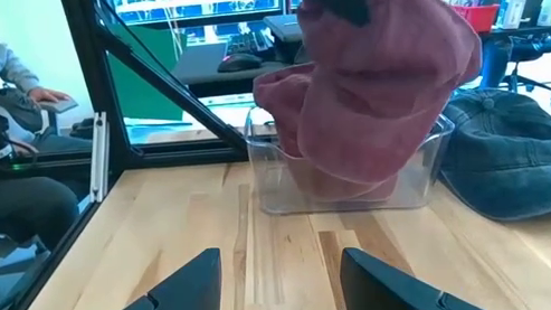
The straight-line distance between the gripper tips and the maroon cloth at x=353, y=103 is 30.4 cm.
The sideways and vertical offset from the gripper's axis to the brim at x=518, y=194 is 30.8 cm to the right and 8.9 cm down.
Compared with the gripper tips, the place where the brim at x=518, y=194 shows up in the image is higher.
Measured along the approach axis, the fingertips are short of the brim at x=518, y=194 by 31.3 cm.
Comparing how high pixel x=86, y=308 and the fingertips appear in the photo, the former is lower.
